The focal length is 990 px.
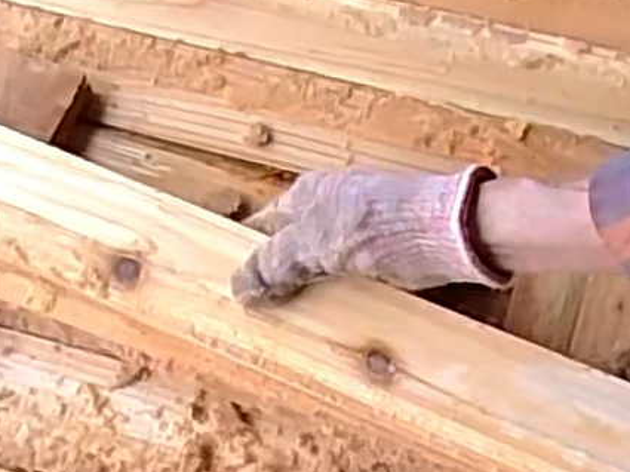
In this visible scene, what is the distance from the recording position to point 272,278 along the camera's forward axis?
19.73 inches

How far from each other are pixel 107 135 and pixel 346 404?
26.2 centimetres

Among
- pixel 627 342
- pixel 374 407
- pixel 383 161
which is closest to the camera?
pixel 374 407

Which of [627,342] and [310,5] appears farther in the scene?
[310,5]

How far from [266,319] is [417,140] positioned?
0.604 ft

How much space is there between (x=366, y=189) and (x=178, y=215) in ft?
0.368

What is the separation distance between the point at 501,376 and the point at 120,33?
1.176 feet

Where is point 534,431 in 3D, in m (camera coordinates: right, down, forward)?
(0.106, 0.094, 0.474)

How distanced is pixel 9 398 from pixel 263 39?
0.284 metres

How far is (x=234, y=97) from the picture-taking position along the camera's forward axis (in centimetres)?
65.2

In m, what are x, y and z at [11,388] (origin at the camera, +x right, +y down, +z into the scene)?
(-0.169, 0.085, 0.557)

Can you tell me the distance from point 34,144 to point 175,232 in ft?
0.330

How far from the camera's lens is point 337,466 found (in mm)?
527

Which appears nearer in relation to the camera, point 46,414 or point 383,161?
point 46,414

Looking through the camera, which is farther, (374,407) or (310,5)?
(310,5)

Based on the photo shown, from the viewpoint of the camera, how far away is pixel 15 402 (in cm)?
55.2

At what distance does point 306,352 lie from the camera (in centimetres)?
49.8

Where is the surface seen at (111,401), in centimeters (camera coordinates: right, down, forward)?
(-11.2, 9.2, 55.0)

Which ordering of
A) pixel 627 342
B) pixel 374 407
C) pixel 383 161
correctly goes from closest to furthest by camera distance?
pixel 374 407 → pixel 627 342 → pixel 383 161

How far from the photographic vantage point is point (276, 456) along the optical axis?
53.5 centimetres

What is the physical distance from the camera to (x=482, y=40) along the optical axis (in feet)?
2.179

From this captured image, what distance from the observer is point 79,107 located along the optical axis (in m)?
0.651

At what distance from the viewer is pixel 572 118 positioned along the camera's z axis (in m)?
0.634
